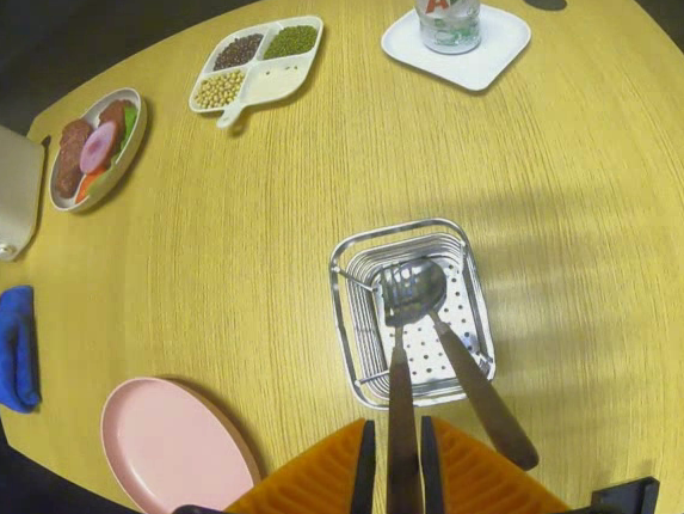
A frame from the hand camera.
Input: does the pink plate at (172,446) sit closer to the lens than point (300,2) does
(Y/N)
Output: Y.
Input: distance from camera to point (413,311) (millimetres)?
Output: 262 millimetres.
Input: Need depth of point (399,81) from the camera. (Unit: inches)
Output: 13.2 inches.
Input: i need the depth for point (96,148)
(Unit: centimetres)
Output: 42.7 centimetres.
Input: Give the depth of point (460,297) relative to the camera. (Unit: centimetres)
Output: 26.2 centimetres.
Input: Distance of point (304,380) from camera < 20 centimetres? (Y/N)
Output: N.
